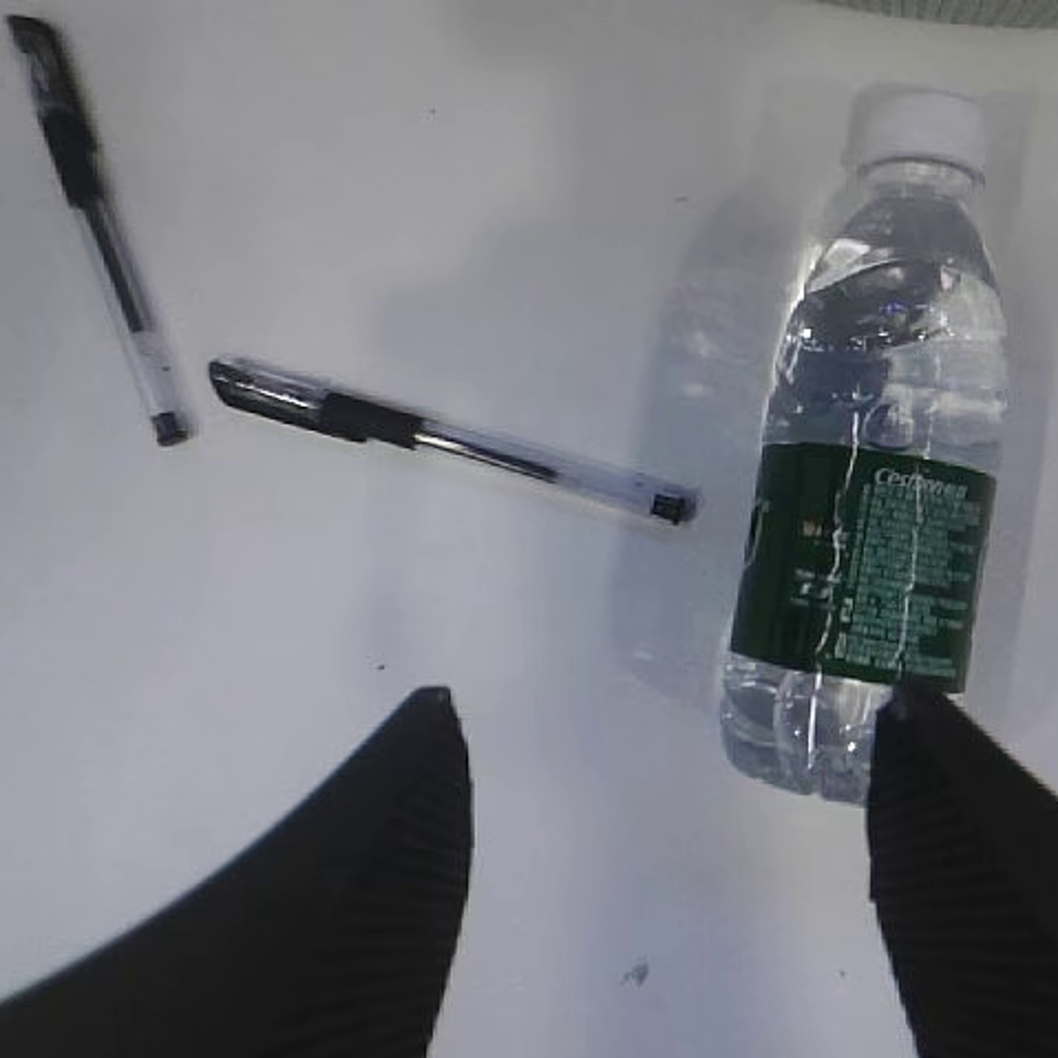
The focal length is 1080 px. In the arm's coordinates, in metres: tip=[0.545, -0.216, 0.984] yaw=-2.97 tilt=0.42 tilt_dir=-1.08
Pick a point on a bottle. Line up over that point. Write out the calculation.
Bottle: pixel (875, 484)
Where the gripper would land: (735, 572)
Offset right in the picture ≈ 0.034 m
Offset up in the picture ≈ 0.022 m
Picture right, in the arm's axes = (cos(yaw), sin(yaw)) = (cos(-2.97), sin(-2.97)) = (-0.985, -0.171)
Picture up, in the arm's axes = (-sin(yaw), cos(yaw)) = (0.171, -0.985)
Move = offset right * picture right + offset up * picture up = 0.034 * (-0.985, -0.171) + 0.022 * (0.171, -0.985) = (-0.030, -0.027) m
Target = tip + move = (0.545, -0.216) + (-0.030, -0.027) = (0.515, -0.243) m
Length of the move = sqrt((-0.030)^2 + (-0.027)^2) = 0.040 m
Lined up before moving (within 0.02 m)? 0.040 >= 0.02, so no
